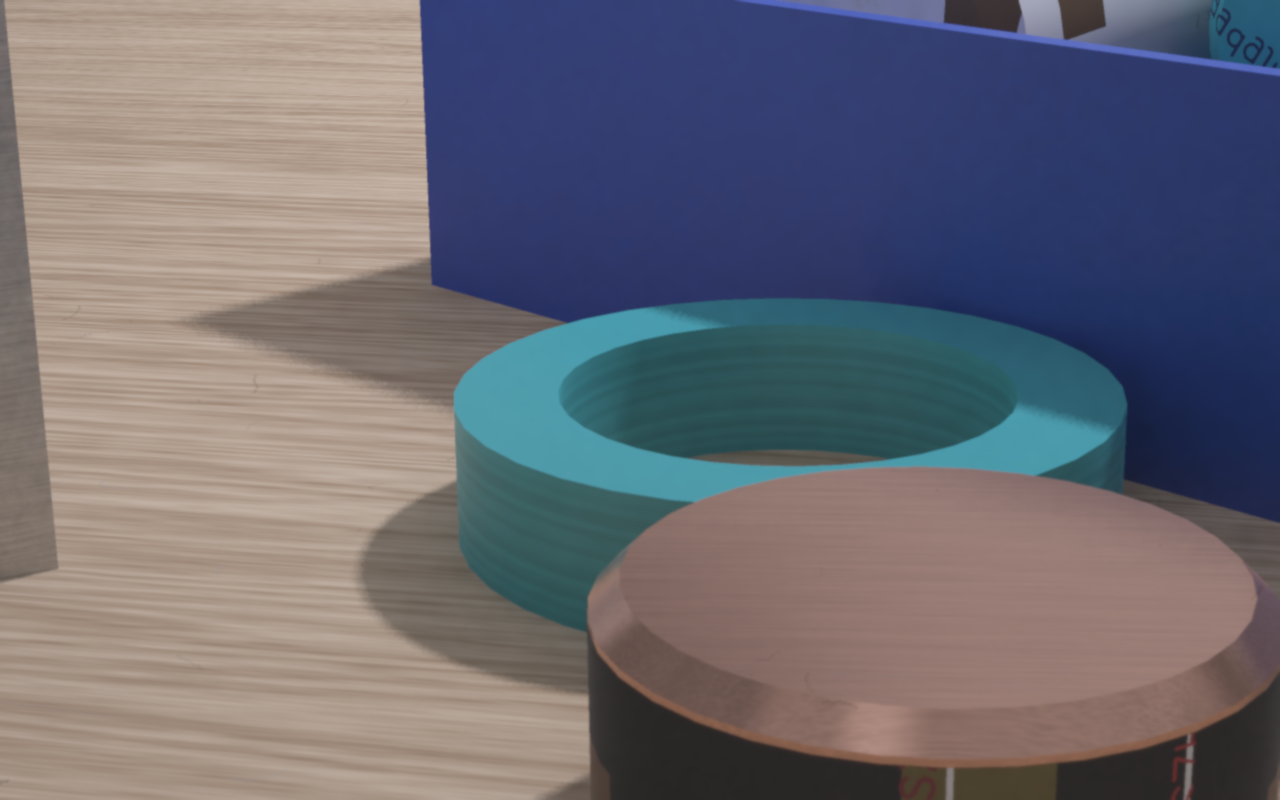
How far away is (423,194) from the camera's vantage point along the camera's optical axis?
2.115 feet

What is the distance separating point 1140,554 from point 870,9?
0.225 metres

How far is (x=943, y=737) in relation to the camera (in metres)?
0.259

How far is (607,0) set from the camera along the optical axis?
1.625 feet

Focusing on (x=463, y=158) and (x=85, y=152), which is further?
(x=85, y=152)

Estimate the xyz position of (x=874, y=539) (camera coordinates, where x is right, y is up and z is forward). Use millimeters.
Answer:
(30, -18, 308)

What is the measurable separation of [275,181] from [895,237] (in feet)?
0.840

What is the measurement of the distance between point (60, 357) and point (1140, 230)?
0.228 metres

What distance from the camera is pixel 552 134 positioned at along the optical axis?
517mm

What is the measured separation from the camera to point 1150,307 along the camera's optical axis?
417 millimetres

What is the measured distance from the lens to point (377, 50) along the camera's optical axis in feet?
2.805

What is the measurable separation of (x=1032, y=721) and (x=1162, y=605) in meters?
0.034

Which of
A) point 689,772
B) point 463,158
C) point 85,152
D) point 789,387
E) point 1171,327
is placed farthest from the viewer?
point 85,152

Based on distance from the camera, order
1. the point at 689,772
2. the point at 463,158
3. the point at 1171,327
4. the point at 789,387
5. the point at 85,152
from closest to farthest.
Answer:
the point at 689,772
the point at 1171,327
the point at 789,387
the point at 463,158
the point at 85,152

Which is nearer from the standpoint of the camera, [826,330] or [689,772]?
[689,772]

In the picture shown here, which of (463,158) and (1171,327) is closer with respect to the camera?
(1171,327)

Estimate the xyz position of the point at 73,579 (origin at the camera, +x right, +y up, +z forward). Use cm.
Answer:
(-9.1, -2.9, 39.2)

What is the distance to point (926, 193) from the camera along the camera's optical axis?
447mm

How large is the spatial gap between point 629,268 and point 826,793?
25.7 centimetres

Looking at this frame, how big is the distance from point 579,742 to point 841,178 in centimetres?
16.2

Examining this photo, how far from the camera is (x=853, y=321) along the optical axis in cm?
44.0

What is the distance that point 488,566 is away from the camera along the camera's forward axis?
0.385 m

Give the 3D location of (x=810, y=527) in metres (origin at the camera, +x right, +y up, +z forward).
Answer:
(0.022, -0.016, 0.312)
